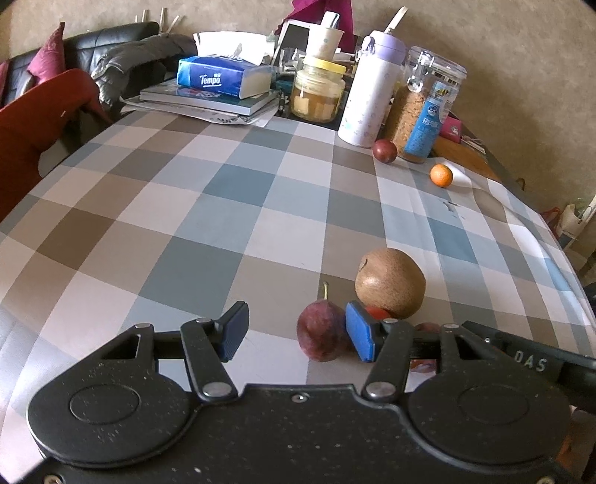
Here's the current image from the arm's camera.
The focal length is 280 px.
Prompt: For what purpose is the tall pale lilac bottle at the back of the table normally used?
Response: It is normally used to hold and carry a drink.

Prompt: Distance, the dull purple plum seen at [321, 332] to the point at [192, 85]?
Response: roughly 49.6 cm

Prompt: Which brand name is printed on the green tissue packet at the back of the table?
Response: Tempo, but the packet is blue.

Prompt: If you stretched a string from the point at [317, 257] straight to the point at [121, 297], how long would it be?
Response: roughly 15.8 cm

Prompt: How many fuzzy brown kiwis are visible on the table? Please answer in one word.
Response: One

